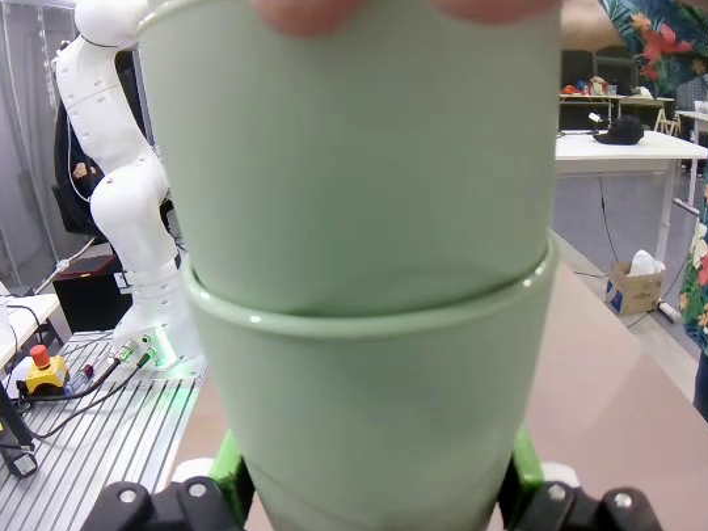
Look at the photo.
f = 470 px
Query: Between the spot at (63, 244) and the spot at (4, 96), what's closest to the camera?
1: the spot at (4, 96) 2: the spot at (63, 244)
Result: 1
Query: What depth would a depth sensor at the camera report for the spot at (565, 321)?
1: 310 mm 2: 150 mm 3: 642 mm 4: 72 mm
Result: 3
Query: Relative to the spot at (307, 13), how far back does the spot at (564, 253) sit?
1: 2951 mm 2: 5702 mm 3: 11016 mm 4: 21282 mm
Result: 1
Query: Could you estimate how far the spot at (471, 214) is from the camera?
1: 125 mm 2: 64 mm 3: 32 mm
Result: 2
Query: Looking at this photo, what's the depth of the spot at (171, 291)?
1: 495 mm 2: 849 mm
Result: 2
Query: How far is the spot at (63, 244) from the spot at (171, 291)?
1: 1805 mm 2: 3774 mm
Result: 2
